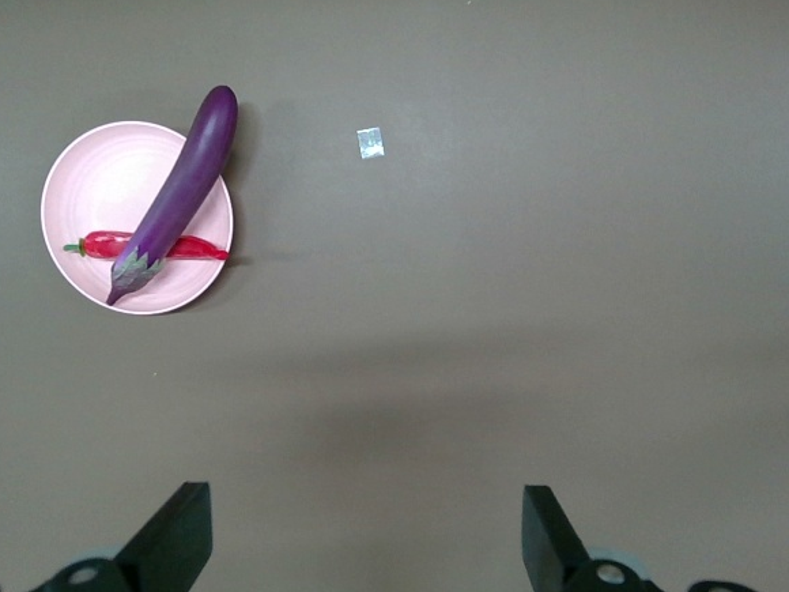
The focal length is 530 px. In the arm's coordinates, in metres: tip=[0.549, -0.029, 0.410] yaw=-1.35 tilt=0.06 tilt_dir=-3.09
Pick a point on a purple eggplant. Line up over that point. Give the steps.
Purple eggplant: at (203, 154)
Where the gripper would land: (397, 295)
Error right in the picture ~ -0.180 m
Error up in the picture ~ 0.149 m
Picture right, in the arm's axes = (cos(yaw), sin(yaw)) = (cos(-1.35), sin(-1.35)) = (0.219, -0.976)
Picture up, in the arm's axes = (-sin(yaw), cos(yaw)) = (0.976, 0.219)
Move = error right * picture right + error up * picture up = -0.180 * (0.219, -0.976) + 0.149 * (0.976, 0.219) = (0.106, 0.208) m
Goal = tip + move = (0.549, -0.029) + (0.106, 0.208) = (0.655, 0.179) m
Length of the move = sqrt(0.106**2 + 0.208**2) = 0.233 m
Lined up to begin with (within 0.02 m)? 0.233 >= 0.02, so no
